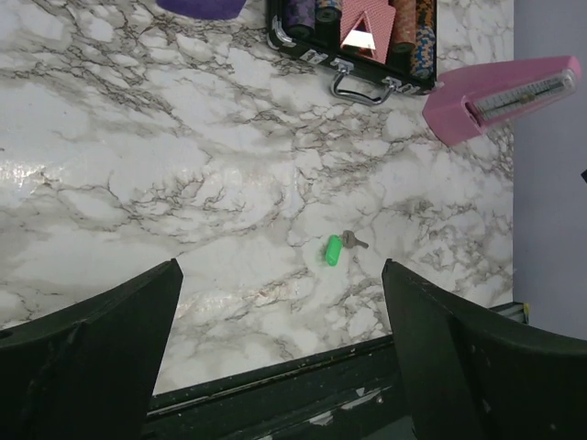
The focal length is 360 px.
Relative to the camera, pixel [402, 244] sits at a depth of 58.2cm.
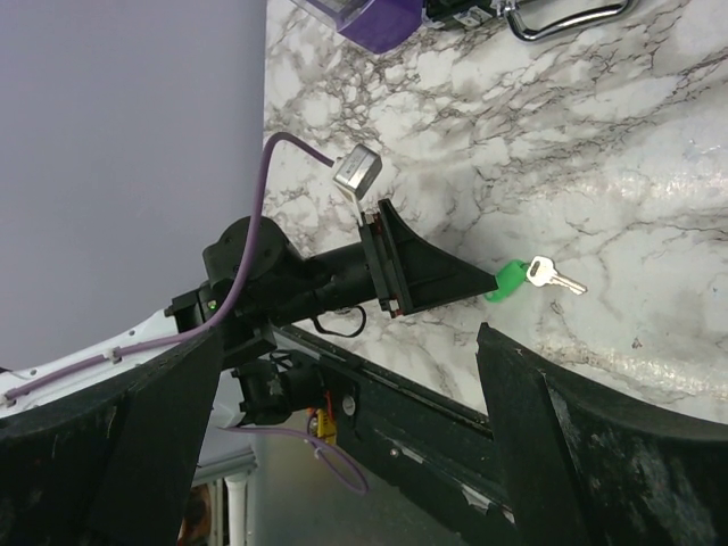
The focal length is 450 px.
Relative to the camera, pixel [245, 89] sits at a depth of 86.5cm.
